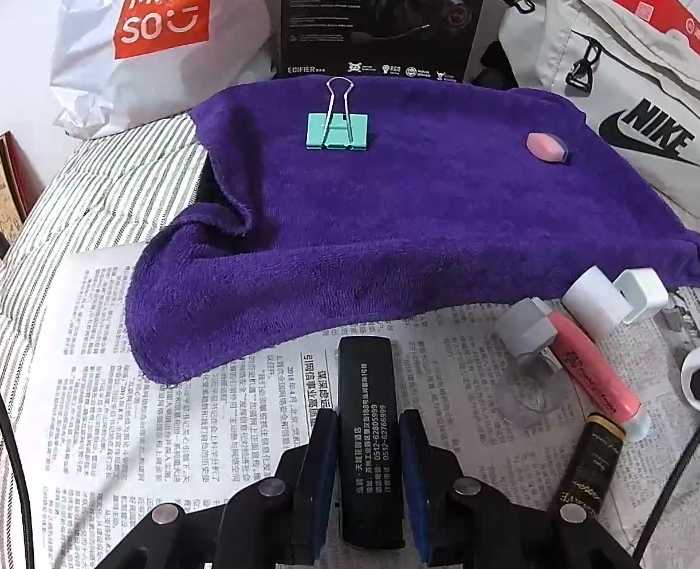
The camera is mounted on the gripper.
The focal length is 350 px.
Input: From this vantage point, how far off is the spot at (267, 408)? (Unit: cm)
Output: 12.7 cm.
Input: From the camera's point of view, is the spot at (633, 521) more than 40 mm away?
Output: yes
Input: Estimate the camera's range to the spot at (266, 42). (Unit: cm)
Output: 30.4 cm, roughly.
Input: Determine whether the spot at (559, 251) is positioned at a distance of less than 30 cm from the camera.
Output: yes
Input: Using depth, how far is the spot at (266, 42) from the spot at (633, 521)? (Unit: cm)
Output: Roughly 47.2 cm in a straight line.
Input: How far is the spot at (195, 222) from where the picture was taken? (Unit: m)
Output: The spot at (195, 222) sits about 0.134 m away.
